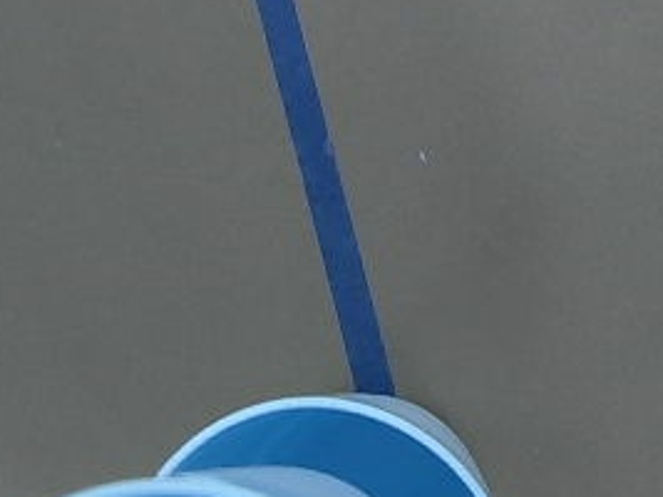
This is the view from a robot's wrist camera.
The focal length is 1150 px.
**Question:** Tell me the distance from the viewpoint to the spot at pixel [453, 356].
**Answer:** Approximately 11.8 inches

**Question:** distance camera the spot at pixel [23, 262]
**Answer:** Approximately 12.6 inches

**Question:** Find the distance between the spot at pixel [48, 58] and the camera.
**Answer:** Approximately 12.5 inches

